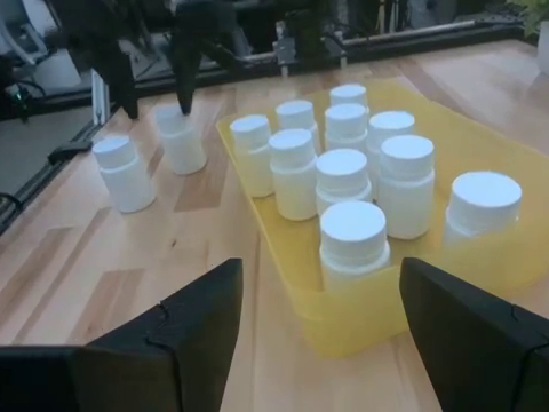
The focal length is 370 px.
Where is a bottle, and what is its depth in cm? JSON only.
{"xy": [406, 156], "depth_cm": 24.8}
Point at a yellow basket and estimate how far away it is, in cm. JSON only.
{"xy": [352, 316], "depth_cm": 19.3}
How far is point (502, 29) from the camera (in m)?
0.664
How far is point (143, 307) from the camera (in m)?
0.272
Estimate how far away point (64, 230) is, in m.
0.370
